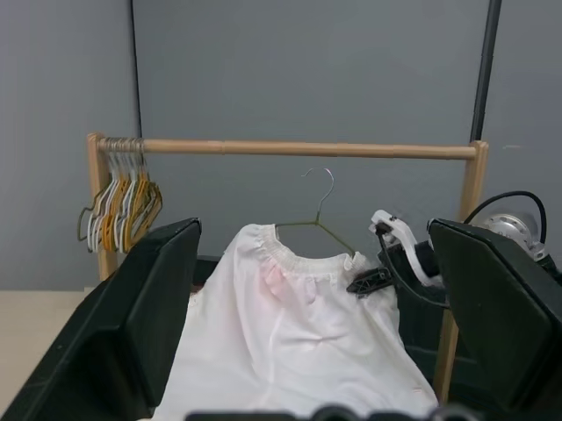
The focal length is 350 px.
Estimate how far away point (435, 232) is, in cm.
10.4
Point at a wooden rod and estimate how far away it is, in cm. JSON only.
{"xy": [153, 145], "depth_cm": 67.5}
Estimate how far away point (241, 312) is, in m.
0.497
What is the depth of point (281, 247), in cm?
53.5
